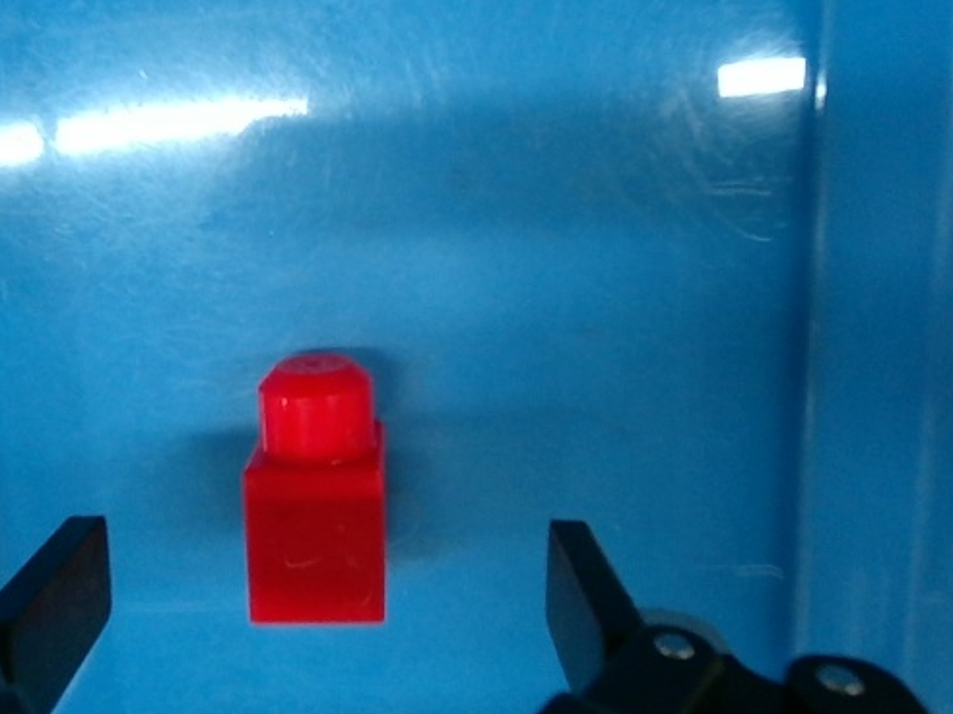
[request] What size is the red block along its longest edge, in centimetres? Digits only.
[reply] 6.1
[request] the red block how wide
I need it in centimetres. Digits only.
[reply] 3.1
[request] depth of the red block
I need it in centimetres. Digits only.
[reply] 16.4
